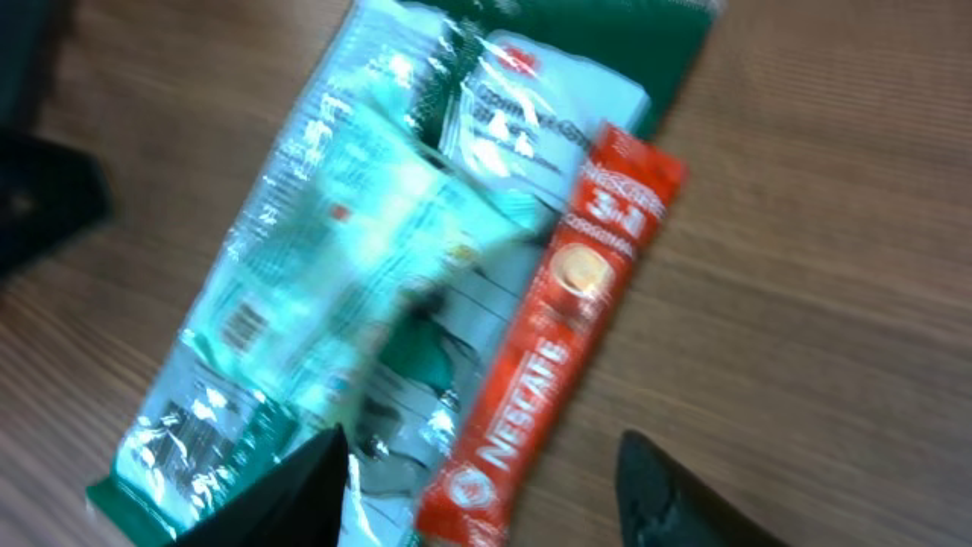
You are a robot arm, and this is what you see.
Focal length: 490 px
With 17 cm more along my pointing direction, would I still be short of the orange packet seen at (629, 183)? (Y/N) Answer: N
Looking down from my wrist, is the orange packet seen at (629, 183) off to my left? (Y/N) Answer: N
